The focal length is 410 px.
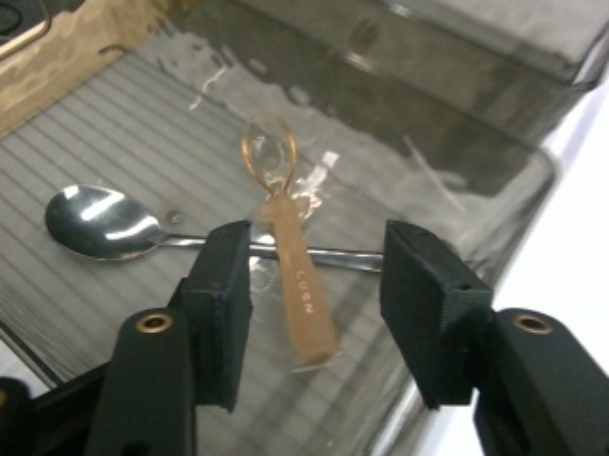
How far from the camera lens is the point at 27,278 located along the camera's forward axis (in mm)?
186

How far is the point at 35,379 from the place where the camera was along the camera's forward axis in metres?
0.165

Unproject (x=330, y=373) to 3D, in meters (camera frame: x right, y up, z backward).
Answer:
(0.011, -0.063, -0.180)

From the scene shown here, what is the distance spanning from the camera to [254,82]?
23.8cm

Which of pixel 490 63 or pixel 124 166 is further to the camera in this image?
pixel 124 166

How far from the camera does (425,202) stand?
225 millimetres

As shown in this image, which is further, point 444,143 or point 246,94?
point 246,94

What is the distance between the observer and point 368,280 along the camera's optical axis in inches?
7.97

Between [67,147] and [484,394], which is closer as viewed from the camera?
[484,394]

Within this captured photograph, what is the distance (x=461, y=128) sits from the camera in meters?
0.198

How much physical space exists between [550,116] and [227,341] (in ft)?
0.564

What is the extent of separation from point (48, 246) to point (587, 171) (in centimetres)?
29.9

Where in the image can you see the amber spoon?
[295,276]

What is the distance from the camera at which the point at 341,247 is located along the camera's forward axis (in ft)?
0.686

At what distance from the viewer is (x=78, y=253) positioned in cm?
18.1

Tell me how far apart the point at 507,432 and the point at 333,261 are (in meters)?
0.143

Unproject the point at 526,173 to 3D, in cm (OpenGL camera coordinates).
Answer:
(8.4, 2.1, -16.1)
